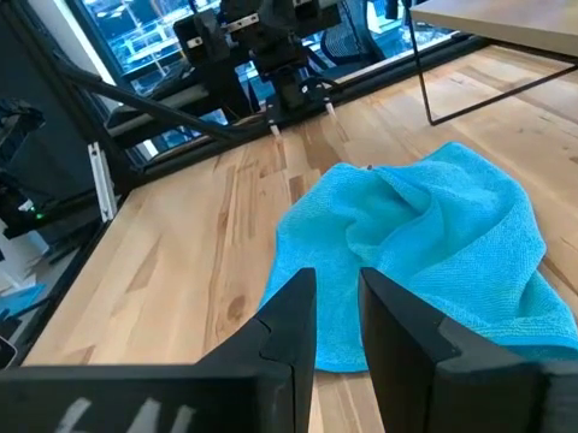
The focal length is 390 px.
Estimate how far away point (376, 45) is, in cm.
252.3
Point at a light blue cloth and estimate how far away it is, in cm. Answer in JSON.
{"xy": [430, 221], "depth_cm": 29.9}
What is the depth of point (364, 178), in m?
0.341
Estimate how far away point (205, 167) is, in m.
0.703
